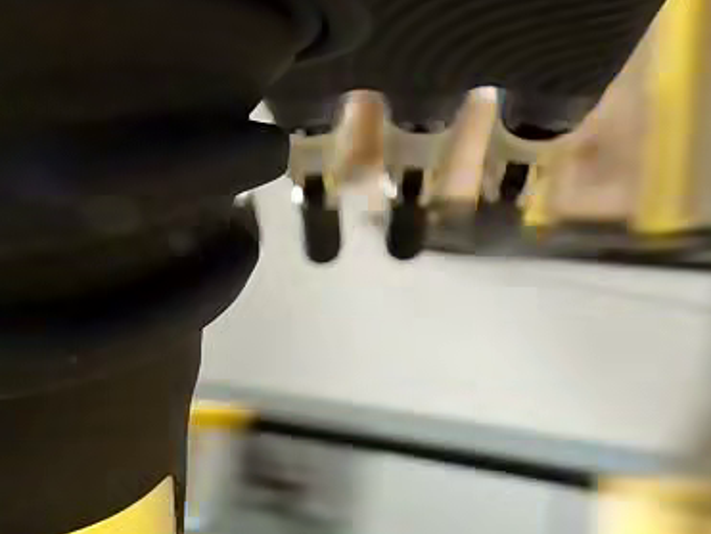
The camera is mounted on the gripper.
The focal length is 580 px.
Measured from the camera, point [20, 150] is 50 mm away.
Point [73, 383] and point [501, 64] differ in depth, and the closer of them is point [73, 383].
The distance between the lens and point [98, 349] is 61 mm.
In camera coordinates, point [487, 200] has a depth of 135 mm.
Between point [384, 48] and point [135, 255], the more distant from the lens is point [384, 48].
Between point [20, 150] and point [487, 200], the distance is 104 mm.
